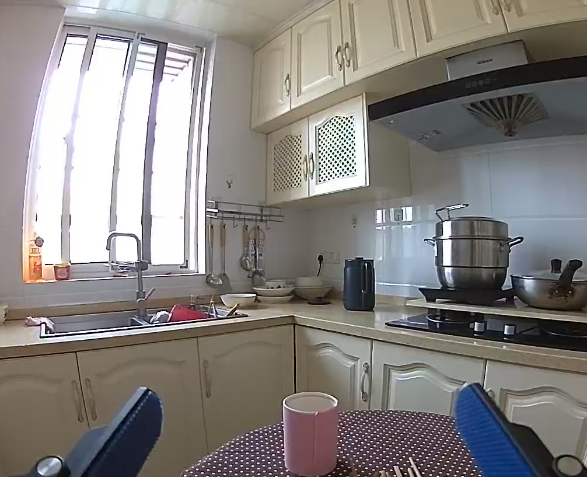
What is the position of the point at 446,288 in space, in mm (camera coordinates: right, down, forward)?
(507, 157, 1114)

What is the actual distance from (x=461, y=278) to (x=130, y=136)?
5.349 feet

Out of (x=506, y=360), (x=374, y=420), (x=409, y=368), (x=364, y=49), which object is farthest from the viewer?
(x=364, y=49)

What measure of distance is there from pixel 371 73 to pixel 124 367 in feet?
4.539

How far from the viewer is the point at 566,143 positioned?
106.2 centimetres

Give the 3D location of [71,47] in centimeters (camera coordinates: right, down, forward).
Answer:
(-116.3, -105.3, 144.1)

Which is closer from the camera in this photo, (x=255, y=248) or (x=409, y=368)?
(x=409, y=368)

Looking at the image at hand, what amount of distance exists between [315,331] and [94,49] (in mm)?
1813

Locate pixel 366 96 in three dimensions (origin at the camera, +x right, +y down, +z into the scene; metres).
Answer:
(0.309, -0.630, 1.477)

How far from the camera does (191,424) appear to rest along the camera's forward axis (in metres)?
1.089

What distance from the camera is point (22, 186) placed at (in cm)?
121.6

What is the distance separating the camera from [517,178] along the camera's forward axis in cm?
123.5

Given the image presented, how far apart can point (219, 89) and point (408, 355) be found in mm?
1676

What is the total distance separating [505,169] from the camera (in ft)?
4.192

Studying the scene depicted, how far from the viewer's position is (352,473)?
0.426m

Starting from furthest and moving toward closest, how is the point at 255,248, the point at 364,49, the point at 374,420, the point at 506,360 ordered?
the point at 255,248 > the point at 364,49 > the point at 506,360 > the point at 374,420

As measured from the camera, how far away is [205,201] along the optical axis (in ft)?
5.905

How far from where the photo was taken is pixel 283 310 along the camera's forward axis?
5.006ft

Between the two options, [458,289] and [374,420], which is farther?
[458,289]

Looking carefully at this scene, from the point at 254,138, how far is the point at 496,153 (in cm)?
128.9

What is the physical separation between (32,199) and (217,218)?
95.0 centimetres

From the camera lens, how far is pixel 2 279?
3.703ft

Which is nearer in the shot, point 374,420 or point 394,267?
point 374,420
